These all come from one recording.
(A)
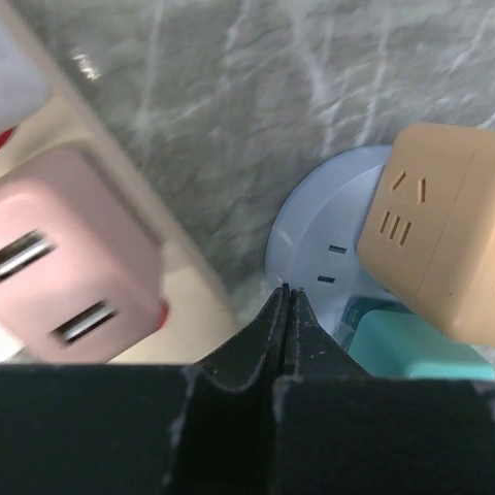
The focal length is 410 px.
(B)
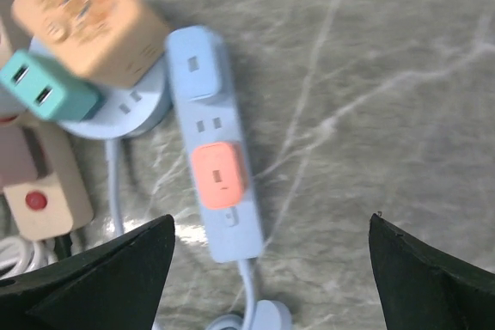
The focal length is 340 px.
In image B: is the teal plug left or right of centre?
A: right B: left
B: left
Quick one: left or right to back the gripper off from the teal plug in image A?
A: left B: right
A: left
